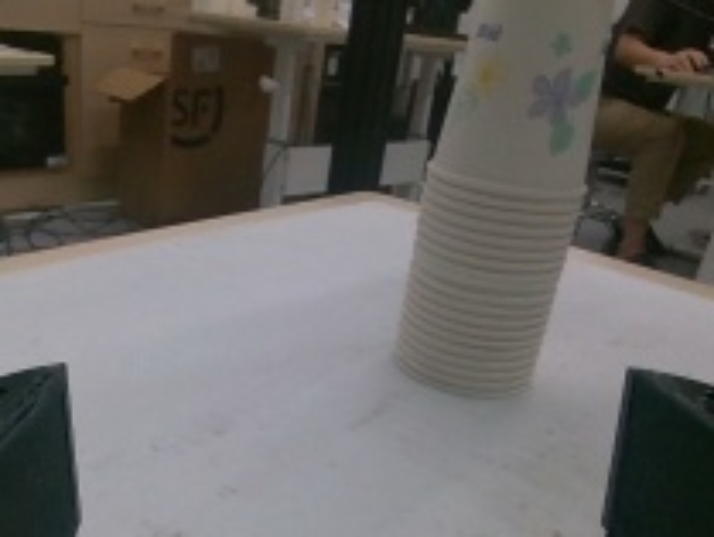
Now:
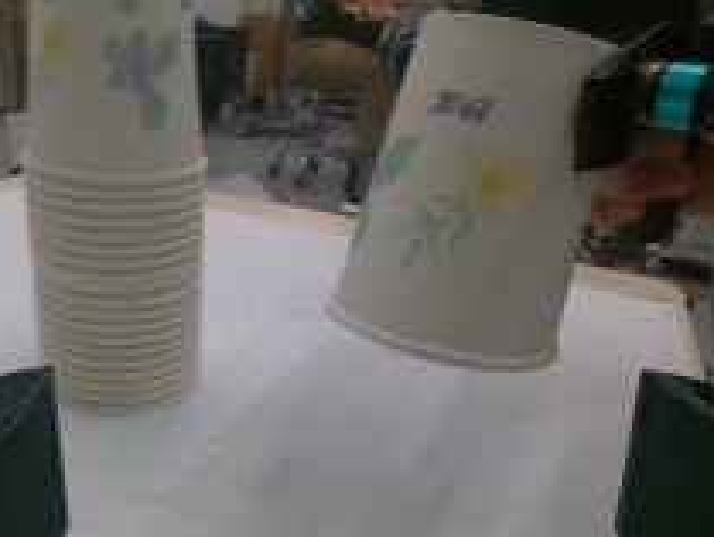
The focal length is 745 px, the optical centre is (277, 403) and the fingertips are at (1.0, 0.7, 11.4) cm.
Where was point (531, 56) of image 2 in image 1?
out of view
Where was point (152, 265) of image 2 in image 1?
[525, 269]
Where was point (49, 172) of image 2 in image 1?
[457, 181]
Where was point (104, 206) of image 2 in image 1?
[499, 214]
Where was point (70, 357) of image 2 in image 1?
[434, 341]
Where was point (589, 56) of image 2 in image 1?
out of view
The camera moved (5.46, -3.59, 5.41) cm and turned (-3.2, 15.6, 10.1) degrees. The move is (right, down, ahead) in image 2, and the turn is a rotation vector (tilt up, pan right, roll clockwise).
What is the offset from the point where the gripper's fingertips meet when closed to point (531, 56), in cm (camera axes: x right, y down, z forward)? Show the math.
Same point in image 1: out of view, so can't triangulate
Depth by eye ≈ 17.2 cm
Right of the camera = (x - centre x) × depth / focal length = (531 - 277) × 17.2 / 745 = 5.9 cm
Down from the camera = (y - centre y) × depth / focal length = (56 - 403) × 17.2 / 745 = -8.0 cm
From the fingertips = (right, down, depth) - fingertips = (5.9, -8.0, 17.2) - (1.0, 0.7, 11.4) = (4.9, -8.7, 5.8) cm
Would closing now pinch that exact spot? no
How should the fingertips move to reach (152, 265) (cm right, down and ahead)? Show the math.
Same point in image 1: (525, 269)
Lens distortion: small
Without the rotation = (525, 269) rotated by (3.2, -15.6, -10.1) degrees = (287, 210)
Shift in x = 287 - 152 = 135 px
Pixels from centre = 287 - 277 = 10 px
Depth = (focal length × move right - pixels from centre × move ahead) / shift = (745 × 5.46 - 10 × 5.41) / 135 = (4067.7 - 54.1) / 135 = 4013.6 / 135 = 29.7 cm
Right of the camera = (x - centre x) × depth / focal length = (152 - 277) × 29.7 / 745 = -5.0 cm
Down from the camera = (y - centre y) × depth / focal length = (265 - 403) × 29.7 / 745 = -5.5 cm
From the fingertips = (right, down, depth) - fingertips = (-5.0, -5.5, 29.7) - (1.0, 0.7, 11.4) = (-6.0, -6.2, 18.3) cm
Would closing now pinch that exact spot? no
